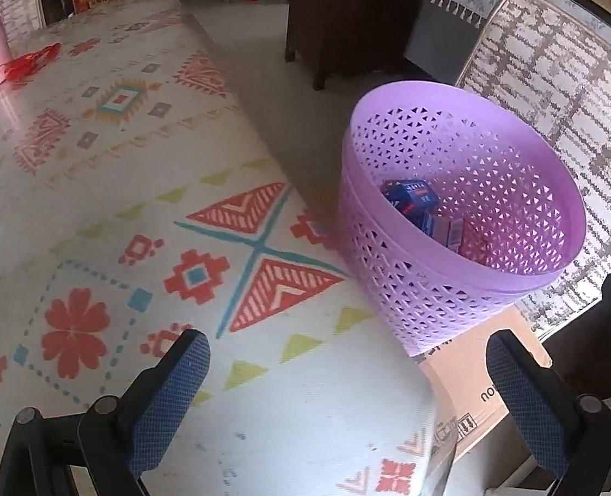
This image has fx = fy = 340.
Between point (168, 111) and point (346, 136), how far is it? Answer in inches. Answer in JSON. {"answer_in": 6.2}
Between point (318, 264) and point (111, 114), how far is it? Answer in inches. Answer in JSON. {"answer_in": 9.3}
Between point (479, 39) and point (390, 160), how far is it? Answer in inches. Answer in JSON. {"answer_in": 11.0}
